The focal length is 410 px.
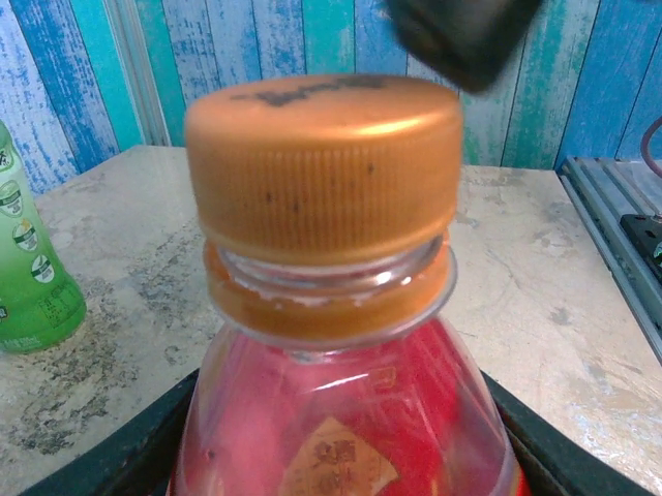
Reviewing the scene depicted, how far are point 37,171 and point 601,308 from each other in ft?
2.34

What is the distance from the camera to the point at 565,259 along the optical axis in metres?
0.40

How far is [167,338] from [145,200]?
0.918 ft

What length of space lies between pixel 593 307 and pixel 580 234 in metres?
0.13

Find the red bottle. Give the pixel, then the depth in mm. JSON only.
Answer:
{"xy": [341, 413], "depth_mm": 48}

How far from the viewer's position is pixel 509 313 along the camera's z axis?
33.6 cm

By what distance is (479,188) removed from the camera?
1.783ft

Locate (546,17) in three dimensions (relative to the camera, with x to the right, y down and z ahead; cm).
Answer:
(29.0, -31.4, 54.2)

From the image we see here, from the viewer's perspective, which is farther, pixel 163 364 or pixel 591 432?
pixel 163 364

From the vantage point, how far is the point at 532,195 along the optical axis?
1.708 ft

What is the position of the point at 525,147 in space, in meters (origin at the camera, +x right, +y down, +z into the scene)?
(0.308, -0.162, 0.640)

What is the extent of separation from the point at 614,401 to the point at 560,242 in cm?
20.3

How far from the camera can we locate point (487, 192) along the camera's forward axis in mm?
530

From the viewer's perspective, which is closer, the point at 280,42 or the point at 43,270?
the point at 43,270

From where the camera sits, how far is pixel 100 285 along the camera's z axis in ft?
1.25

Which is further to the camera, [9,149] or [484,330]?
[484,330]

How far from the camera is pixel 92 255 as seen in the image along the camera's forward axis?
42.7 cm

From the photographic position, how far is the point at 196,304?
357 mm
